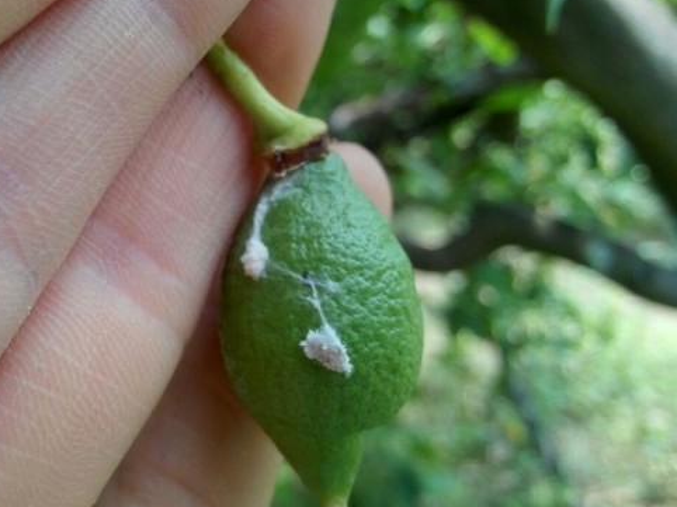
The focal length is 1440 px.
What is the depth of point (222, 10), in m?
0.139
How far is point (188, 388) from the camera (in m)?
0.162
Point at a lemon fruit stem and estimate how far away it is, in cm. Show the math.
Position in the image: (268, 114)
Edges: (209, 49), (311, 159)
Size in the image = √((311 − 209)² + (159 − 49)²) = 150 px
Real size ≈ 1.5 cm
Distance = focal length × real size ÷ size in the image = 1440 × 1.5 ÷ 150 = 14.4 cm
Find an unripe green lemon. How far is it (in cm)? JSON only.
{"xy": [319, 323], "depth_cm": 13.8}
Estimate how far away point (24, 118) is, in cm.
13.1
